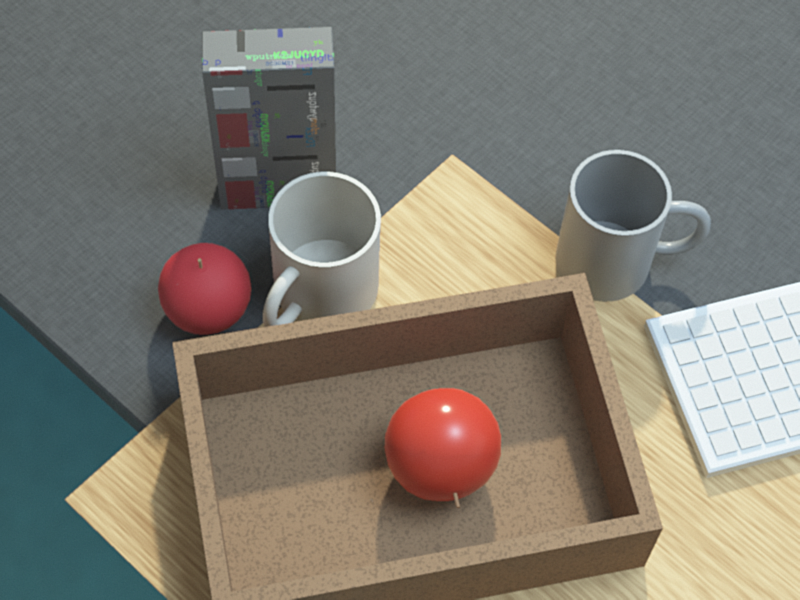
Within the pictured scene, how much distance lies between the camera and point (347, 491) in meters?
1.11

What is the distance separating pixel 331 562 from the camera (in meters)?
1.09

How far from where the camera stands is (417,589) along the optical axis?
1033mm

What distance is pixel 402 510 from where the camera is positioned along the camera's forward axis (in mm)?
1106

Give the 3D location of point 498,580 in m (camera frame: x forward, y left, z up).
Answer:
(1.052, -0.067, -0.191)

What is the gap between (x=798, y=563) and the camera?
109.7 cm

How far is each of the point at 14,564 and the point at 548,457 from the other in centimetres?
114.2

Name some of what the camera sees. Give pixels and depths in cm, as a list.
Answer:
- box [268, 109]: 111.9 cm

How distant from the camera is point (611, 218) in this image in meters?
1.22

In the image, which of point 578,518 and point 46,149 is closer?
point 578,518

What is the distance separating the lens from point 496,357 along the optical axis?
1.17 metres

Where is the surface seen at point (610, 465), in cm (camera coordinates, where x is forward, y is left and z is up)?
(109.0, -14.8, -11.7)

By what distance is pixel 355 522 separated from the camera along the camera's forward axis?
110.1cm

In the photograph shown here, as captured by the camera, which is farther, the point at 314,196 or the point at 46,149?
the point at 46,149

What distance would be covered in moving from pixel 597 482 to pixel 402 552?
0.497 ft

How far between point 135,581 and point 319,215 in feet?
3.33

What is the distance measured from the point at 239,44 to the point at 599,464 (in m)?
0.40

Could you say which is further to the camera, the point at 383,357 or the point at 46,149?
the point at 46,149
